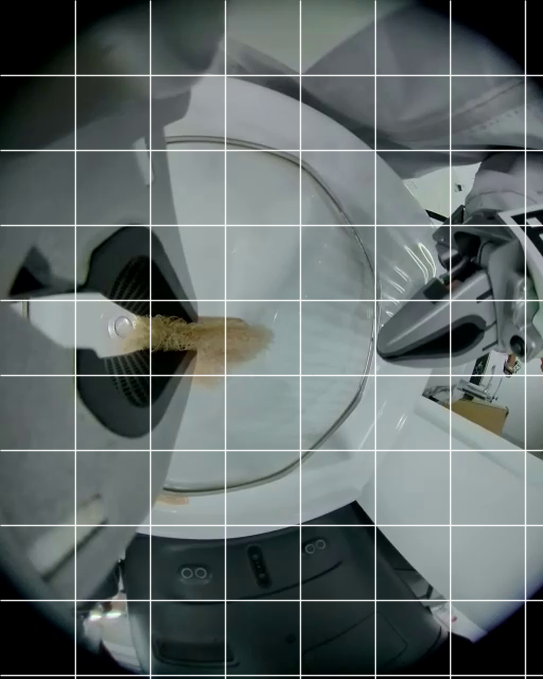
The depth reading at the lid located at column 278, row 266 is 0.13 meters.
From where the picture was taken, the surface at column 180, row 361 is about 0.09 meters away.
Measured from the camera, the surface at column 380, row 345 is 0.13 meters away.
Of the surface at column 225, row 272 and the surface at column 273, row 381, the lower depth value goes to the surface at column 225, row 272.
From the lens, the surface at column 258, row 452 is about 0.18 meters away.
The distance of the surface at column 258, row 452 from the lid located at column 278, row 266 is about 0.21 meters.
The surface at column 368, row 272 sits 0.15 meters from the camera.
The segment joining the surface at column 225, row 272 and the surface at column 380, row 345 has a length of 0.15 meters.
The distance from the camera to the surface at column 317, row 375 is 0.19 meters.
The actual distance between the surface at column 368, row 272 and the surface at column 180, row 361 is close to 0.19 meters.
